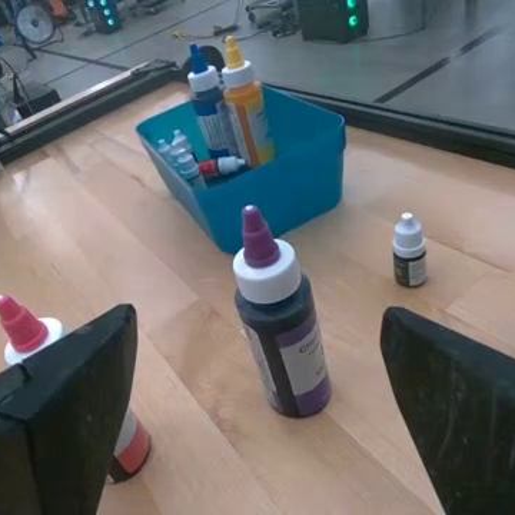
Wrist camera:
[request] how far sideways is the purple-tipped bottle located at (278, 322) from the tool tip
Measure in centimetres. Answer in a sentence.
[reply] Laterally, the purple-tipped bottle located at (278, 322) lies away from the gripper tips by 1.3 cm right.
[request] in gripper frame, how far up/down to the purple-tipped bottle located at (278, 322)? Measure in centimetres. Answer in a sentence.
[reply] The gripper's vertical error to the purple-tipped bottle located at (278, 322), expressed in its own frame, is 3.9 cm down.
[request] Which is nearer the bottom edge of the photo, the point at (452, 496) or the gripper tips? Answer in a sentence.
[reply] The point at (452, 496) is closer to the bottom edge than the gripper tips.
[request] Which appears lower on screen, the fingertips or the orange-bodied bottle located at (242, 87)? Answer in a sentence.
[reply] In the image, the fingertips appear lower than the orange-bodied bottle located at (242, 87).
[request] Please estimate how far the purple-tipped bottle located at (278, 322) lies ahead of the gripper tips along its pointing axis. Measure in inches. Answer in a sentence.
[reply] The forward distance from the fingertips along the approach axis to the purple-tipped bottle located at (278, 322) is 3.0 in.
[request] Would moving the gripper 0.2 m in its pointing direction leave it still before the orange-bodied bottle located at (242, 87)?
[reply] Yep
